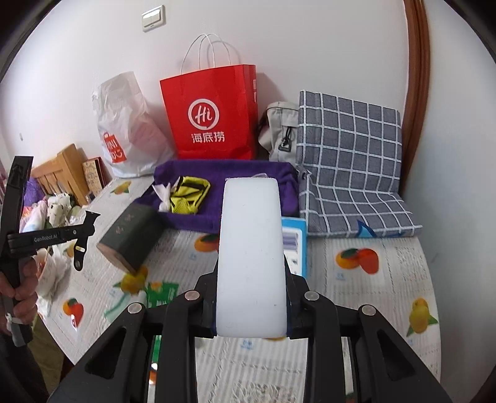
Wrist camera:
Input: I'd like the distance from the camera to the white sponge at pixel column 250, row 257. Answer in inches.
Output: 3.4 in
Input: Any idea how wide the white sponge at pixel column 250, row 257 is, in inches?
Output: 1.2 in
